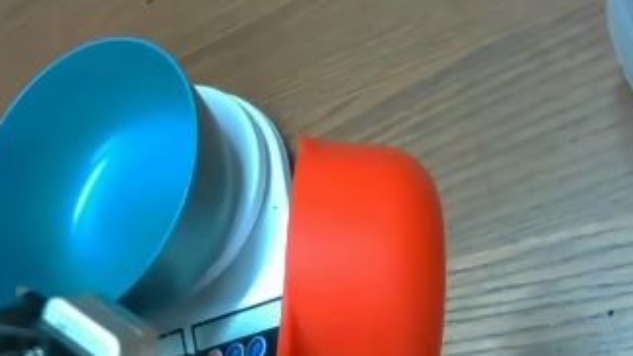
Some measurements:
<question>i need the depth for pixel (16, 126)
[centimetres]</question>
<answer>It's roughly 38 cm from the lens.</answer>
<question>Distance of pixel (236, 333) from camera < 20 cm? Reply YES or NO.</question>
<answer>NO</answer>
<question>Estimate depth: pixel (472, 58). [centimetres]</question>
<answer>The camera is 38 cm from pixel (472, 58).</answer>
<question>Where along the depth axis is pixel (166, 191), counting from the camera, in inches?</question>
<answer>It's 15 in away.</answer>
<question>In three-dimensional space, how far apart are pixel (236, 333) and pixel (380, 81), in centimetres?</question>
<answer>Somewhere around 17 cm.</answer>
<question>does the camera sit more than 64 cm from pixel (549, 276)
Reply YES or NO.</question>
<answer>NO</answer>
